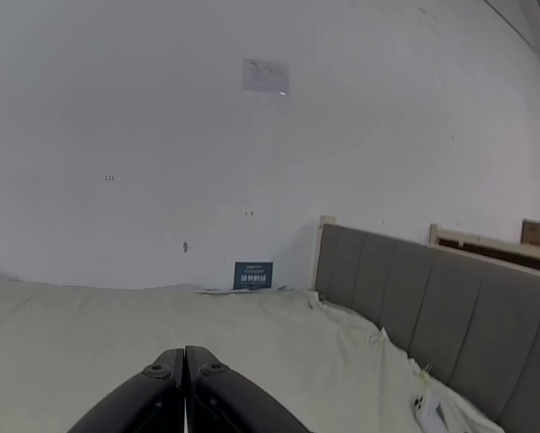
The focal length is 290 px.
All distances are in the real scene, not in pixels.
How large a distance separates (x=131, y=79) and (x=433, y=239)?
1822 mm

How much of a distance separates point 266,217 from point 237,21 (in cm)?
94.5

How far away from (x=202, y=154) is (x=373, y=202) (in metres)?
0.893

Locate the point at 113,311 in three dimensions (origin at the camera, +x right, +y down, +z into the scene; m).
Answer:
(-0.488, 0.310, 0.779)

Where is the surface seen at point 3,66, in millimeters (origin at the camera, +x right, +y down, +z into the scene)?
(-1203, -770, 809)

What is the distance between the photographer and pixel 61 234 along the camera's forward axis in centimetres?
98.0

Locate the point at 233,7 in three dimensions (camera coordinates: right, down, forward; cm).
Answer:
(-10.9, -102.0, 116.3)

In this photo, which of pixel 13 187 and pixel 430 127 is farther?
pixel 430 127

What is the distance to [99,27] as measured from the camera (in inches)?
37.99

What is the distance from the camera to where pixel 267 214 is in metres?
1.274

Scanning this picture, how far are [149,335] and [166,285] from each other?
0.495m

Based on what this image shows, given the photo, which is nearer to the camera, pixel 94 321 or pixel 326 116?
pixel 94 321

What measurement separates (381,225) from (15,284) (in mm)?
1758

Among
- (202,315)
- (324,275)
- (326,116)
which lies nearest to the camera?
(202,315)

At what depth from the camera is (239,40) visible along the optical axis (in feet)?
3.882

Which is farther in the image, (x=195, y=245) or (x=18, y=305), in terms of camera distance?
(x=195, y=245)

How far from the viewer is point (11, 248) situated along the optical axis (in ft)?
2.936

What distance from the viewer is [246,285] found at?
49.72 inches

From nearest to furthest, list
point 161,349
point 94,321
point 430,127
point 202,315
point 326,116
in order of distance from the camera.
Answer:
point 161,349 → point 94,321 → point 202,315 → point 326,116 → point 430,127

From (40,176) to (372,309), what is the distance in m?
1.376

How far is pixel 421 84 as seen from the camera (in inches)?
61.28

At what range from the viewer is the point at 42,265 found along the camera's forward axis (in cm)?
95.3

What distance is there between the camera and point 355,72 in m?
1.389
